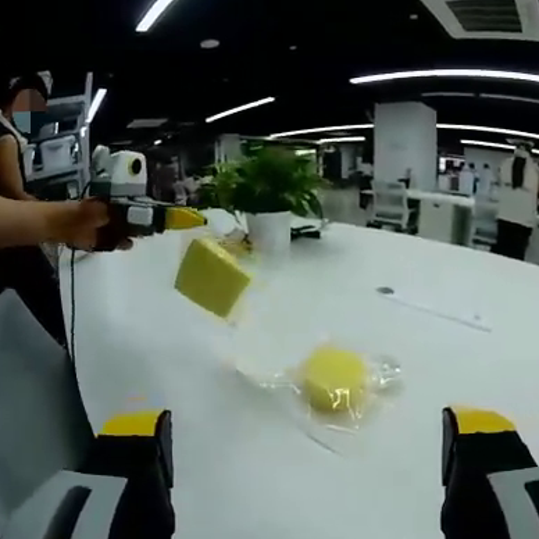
[request] open gripper how much for the round yellow silicone block @ (332, 372)?
[reply] About 0.076 meters.
